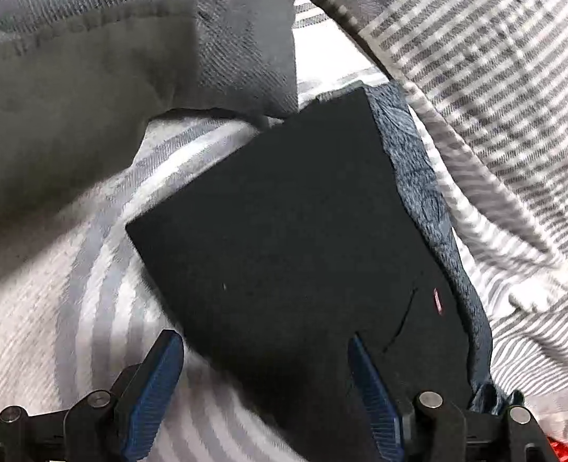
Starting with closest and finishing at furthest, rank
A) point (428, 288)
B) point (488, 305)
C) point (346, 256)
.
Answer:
1. point (346, 256)
2. point (428, 288)
3. point (488, 305)

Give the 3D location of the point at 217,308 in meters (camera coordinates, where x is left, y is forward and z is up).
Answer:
(0.025, 0.120, -0.030)

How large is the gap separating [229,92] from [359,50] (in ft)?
0.57

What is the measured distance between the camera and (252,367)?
12.8 centimetres

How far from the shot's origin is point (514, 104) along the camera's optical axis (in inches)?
8.11

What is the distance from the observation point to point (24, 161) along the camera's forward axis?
0.07m

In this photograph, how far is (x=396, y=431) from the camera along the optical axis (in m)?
0.06

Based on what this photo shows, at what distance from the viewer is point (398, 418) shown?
0.07 metres

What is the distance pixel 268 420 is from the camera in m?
0.14

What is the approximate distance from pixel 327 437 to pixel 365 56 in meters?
0.28

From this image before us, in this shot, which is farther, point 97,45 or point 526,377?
point 526,377

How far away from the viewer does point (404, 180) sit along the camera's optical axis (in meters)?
0.19

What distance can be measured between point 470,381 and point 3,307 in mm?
346

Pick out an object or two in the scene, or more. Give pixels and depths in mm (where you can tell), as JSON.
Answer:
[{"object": "grey garment", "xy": [53, 78], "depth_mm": 73}, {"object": "folded blue-grey garment", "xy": [424, 167], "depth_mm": 198}, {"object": "rumpled grey striped blanket", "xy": [524, 78]}]

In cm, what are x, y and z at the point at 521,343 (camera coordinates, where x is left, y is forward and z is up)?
(-31.9, 32.4, -14.2)

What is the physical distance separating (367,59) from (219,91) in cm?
17.9

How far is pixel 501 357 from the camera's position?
326 millimetres

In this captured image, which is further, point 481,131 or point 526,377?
point 526,377
